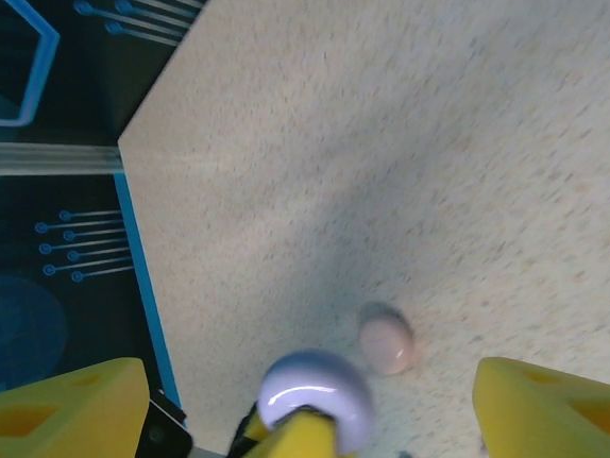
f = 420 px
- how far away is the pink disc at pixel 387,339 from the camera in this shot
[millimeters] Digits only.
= 334
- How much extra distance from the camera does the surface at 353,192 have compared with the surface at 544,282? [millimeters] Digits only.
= 105
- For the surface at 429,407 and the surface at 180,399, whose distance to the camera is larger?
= surface at 180,399
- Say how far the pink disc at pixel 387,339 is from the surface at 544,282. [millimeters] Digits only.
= 124
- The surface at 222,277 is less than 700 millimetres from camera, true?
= Yes
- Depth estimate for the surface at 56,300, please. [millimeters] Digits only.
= 671
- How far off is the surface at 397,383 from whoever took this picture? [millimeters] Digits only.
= 354
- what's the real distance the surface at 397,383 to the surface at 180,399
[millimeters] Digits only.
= 437
